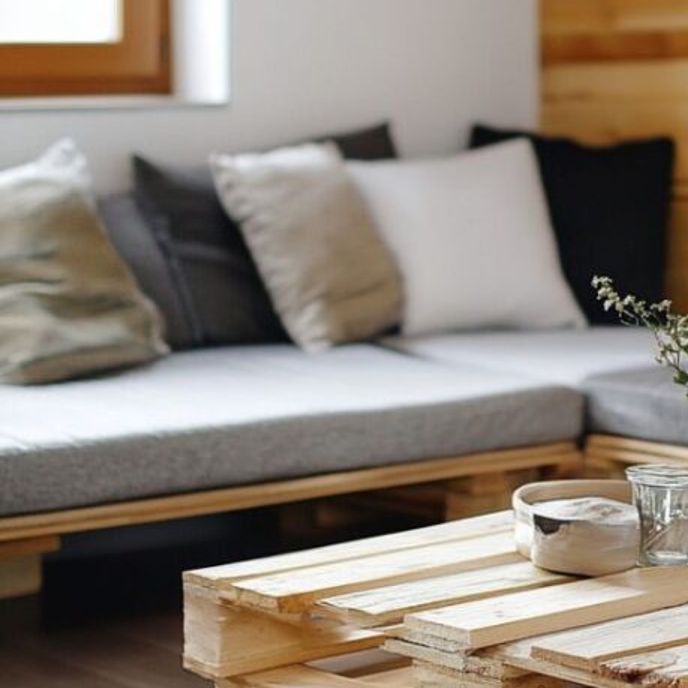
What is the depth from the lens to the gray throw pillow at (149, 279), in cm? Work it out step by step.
Opposite edges: (109, 194), (189, 348)
True size across the line of sight ≈ 35.7 cm
Size in the image = √((189 - 109)² + (348 - 194)²) = 174 px
Focal length ≈ 2180 px
Distance from the camera = focal length · true size / size in the image = 2180 · 35.7 / 174 = 447.3 cm
